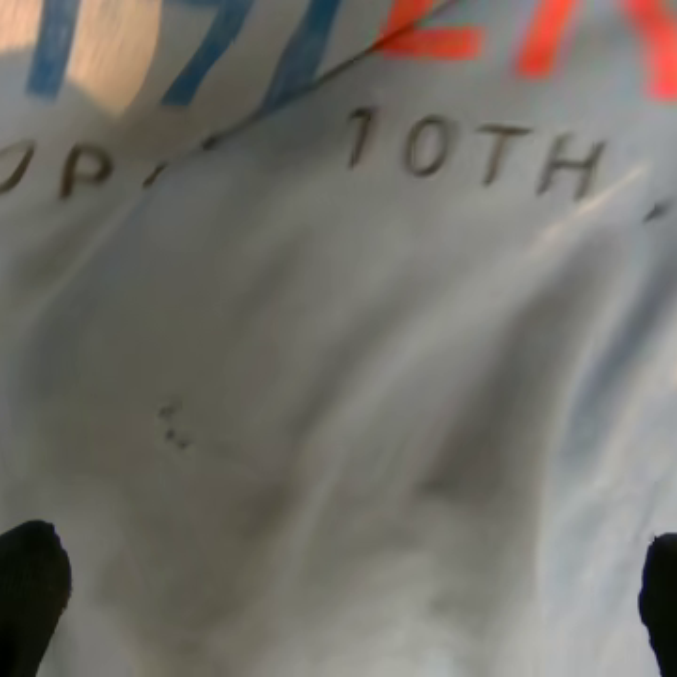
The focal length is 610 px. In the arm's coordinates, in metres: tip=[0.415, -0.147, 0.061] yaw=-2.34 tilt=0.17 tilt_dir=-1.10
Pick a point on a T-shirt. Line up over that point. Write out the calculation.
T-shirt: pixel (377, 299)
Spot straight below the gripper: (338, 395)
Offset right in the image ≈ 0.010 m
Offset up in the image ≈ 0.025 m
Image right, in the arm's axes = (cos(yaw), sin(yaw)) = (cos(-2.34), sin(-2.34)) = (-0.696, -0.718)
Image up, in the arm's axes = (-sin(yaw), cos(yaw)) = (0.718, -0.696)
Move = offset right · image right + offset up · image up = 0.010 · (-0.696, -0.718) + 0.025 · (0.718, -0.696) = (0.011, -0.025) m
Goal = tip + move = (0.415, -0.147) + (0.011, -0.025) = (0.426, -0.172) m
Length of the move = √(0.011² + (-0.025)²) = 0.027 m
Lined up before the move (within 0.02 m)? 0.027 ≥ 0.02, so no
